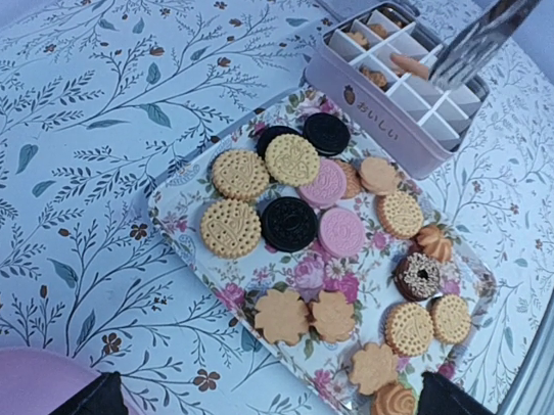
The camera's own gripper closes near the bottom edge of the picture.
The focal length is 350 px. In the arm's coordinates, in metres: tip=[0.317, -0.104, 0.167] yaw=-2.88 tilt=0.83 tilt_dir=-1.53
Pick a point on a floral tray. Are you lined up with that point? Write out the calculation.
Floral tray: pixel (178, 203)
Going straight down, the gripper lands at: (219, 365)
Error right in the picture: about -0.038 m
Error up in the picture: about 0.125 m
Picture right, in the arm's axes = (cos(yaw), sin(yaw)) = (cos(-2.88), sin(-2.88)) = (-0.966, -0.259)
Picture up, in the arm's axes = (-sin(yaw), cos(yaw)) = (0.259, -0.966)
Move = error right * picture right + error up * picture up = -0.038 * (-0.966, -0.259) + 0.125 * (0.259, -0.966) = (0.069, -0.111) m
Goal = tip + move = (0.317, -0.104) + (0.069, -0.111) = (0.386, -0.215) m
Length of the move = sqrt(0.069^2 + (-0.111)^2) = 0.131 m
Lined up (within 0.02 m)? 0.131 >= 0.02, so no
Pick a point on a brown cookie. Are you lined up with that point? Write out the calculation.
Brown cookie: pixel (376, 362)
Going straight down, the gripper lands at: (219, 365)
Error right in the picture: about 0.122 m
Error up in the picture: about -0.002 m
Picture right, in the arm's axes = (cos(yaw), sin(yaw)) = (cos(-2.88), sin(-2.88)) = (-0.966, -0.259)
Picture up, in the arm's axes = (-sin(yaw), cos(yaw)) = (0.259, -0.966)
Move = error right * picture right + error up * picture up = 0.122 * (-0.966, -0.259) + (-0.002) * (0.259, -0.966) = (-0.118, -0.030) m
Goal = tip + move = (0.317, -0.104) + (-0.118, -0.030) = (0.199, -0.134) m
Length of the move = sqrt((-0.118)^2 + (-0.030)^2) = 0.122 m
Lined up (within 0.02 m)? 0.122 >= 0.02, so no
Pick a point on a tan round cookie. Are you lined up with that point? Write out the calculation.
Tan round cookie: pixel (230, 227)
Going straight down, the gripper lands at: (219, 365)
Error right in the picture: about 0.004 m
Error up in the picture: about 0.104 m
Picture right, in the arm's axes = (cos(yaw), sin(yaw)) = (cos(-2.88), sin(-2.88)) = (-0.966, -0.259)
Picture up, in the arm's axes = (-sin(yaw), cos(yaw)) = (0.259, -0.966)
Move = error right * picture right + error up * picture up = 0.004 * (-0.966, -0.259) + 0.104 * (0.259, -0.966) = (0.023, -0.101) m
Goal = tip + move = (0.317, -0.104) + (0.023, -0.101) = (0.340, -0.205) m
Length of the move = sqrt(0.023^2 + (-0.101)^2) = 0.104 m
Lined up (within 0.02 m)? 0.104 >= 0.02, so no
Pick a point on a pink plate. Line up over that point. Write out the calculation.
Pink plate: pixel (5, 390)
Going straight down, the gripper lands at: (219, 365)
Error right in the picture: about -0.164 m
Error up in the picture: about -0.037 m
Picture right, in the arm's axes = (cos(yaw), sin(yaw)) = (cos(-2.88), sin(-2.88)) = (-0.966, -0.259)
Picture up, in the arm's axes = (-sin(yaw), cos(yaw)) = (0.259, -0.966)
Move = error right * picture right + error up * picture up = -0.164 * (-0.966, -0.259) + (-0.037) * (0.259, -0.966) = (0.149, 0.078) m
Goal = tip + move = (0.317, -0.104) + (0.149, 0.078) = (0.466, -0.026) m
Length of the move = sqrt(0.149^2 + 0.078^2) = 0.168 m
Lined up before moving (within 0.02 m)? 0.168 >= 0.02, so no
